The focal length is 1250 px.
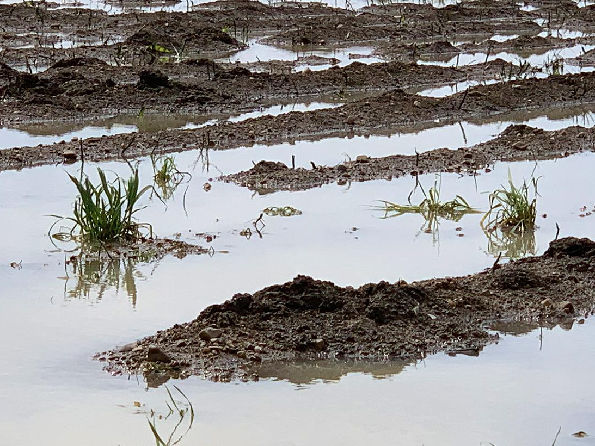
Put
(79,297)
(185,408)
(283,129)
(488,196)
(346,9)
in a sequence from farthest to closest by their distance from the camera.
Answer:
1. (346,9)
2. (283,129)
3. (488,196)
4. (79,297)
5. (185,408)

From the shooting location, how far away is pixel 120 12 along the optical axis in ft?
59.6

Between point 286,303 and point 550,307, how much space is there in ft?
4.35

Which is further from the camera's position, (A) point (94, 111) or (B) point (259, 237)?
(A) point (94, 111)

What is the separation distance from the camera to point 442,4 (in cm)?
1990

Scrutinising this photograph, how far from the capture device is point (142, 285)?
6.55 meters

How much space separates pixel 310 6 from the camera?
740 inches

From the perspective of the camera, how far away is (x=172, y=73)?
41.7 ft

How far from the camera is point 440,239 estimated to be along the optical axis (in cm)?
748

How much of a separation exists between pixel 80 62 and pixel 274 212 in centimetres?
539

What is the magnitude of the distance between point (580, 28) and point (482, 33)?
1571mm

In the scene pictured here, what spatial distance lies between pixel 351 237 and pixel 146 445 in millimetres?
3011

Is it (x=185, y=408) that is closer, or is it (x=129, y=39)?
(x=185, y=408)

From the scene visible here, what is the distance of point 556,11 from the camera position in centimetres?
1881

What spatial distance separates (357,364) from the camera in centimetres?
551

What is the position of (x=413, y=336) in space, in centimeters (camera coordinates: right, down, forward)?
(53, 52, 570)

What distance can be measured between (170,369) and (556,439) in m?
1.66

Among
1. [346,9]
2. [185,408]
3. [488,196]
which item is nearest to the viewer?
[185,408]

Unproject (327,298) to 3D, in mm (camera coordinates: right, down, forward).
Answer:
(139, 352, 5849)

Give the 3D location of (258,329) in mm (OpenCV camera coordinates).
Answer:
(-178, 484, 5662)

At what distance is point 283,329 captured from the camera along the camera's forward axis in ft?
18.6

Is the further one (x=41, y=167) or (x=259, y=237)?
(x=41, y=167)

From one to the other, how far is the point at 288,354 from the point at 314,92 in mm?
6889
